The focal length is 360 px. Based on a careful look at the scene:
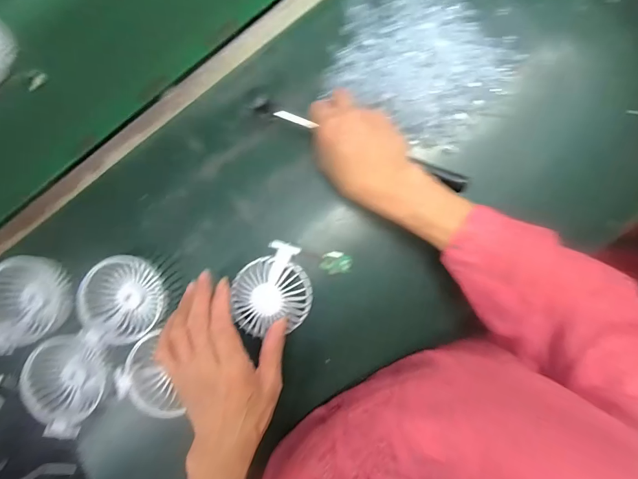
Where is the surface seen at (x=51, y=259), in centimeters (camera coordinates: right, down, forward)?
(-30.6, 2.3, 41.2)

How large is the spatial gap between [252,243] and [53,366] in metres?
0.261

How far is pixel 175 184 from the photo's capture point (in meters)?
0.415

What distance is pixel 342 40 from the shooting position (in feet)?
1.329

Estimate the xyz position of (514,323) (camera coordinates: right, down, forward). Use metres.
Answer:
(0.166, 0.072, 0.307)

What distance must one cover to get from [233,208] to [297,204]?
7.4 centimetres

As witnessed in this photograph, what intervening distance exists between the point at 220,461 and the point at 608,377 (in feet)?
1.010

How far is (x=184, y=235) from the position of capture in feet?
1.357

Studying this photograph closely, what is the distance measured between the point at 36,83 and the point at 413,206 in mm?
465

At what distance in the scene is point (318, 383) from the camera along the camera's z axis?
1.329 ft

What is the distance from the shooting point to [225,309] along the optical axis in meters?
0.328

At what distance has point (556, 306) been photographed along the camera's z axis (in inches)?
11.17

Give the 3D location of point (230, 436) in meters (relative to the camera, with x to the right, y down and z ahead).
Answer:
(-0.077, 0.172, 0.315)

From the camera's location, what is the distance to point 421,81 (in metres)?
0.391

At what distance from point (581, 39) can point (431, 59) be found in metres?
0.176

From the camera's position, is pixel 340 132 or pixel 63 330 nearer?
pixel 340 132

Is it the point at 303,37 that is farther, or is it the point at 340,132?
the point at 303,37

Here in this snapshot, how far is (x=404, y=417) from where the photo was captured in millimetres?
293

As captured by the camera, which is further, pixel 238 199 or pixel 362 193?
pixel 238 199

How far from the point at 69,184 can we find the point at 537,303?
0.504 m

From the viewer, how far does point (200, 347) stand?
0.316 metres
